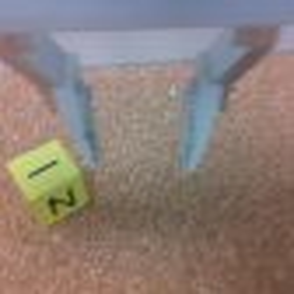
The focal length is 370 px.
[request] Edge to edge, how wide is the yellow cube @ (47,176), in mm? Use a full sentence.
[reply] The yellow cube @ (47,176) is approximately 34 mm in width.
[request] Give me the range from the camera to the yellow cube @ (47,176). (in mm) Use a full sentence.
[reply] The yellow cube @ (47,176) appears at a camera distance of 220 mm.
